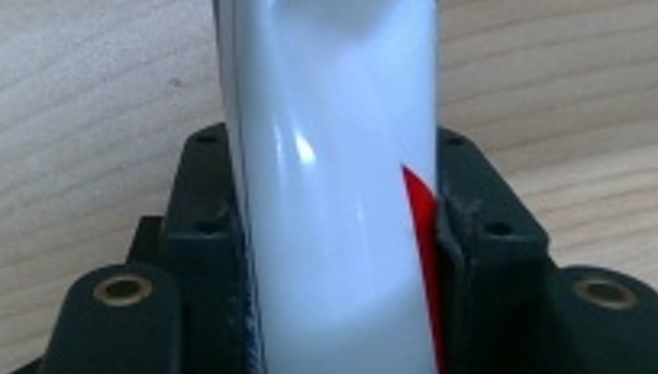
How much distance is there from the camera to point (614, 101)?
0.577 feet

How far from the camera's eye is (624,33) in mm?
179

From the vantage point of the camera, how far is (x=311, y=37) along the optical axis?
0.075m

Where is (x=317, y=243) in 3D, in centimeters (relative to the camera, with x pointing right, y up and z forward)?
(-0.1, -0.6, 7.4)

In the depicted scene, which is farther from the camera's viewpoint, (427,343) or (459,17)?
(459,17)

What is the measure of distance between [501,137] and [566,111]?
0.058 feet

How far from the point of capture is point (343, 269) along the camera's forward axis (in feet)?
0.244

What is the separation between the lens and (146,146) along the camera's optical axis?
0.156 m

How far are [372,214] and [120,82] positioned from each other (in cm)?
10.0

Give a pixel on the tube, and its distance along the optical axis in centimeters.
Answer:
(340,201), 7.5 centimeters

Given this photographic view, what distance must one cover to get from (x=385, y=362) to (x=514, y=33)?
0.395ft

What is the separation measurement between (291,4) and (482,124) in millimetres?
104

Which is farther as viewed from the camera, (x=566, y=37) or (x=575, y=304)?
(x=566, y=37)

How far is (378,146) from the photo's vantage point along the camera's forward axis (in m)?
0.078

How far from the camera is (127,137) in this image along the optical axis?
156 mm

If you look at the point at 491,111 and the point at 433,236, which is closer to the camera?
the point at 433,236

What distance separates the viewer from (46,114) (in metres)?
0.153

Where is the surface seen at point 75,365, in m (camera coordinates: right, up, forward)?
(-0.022, -0.016, 0.060)
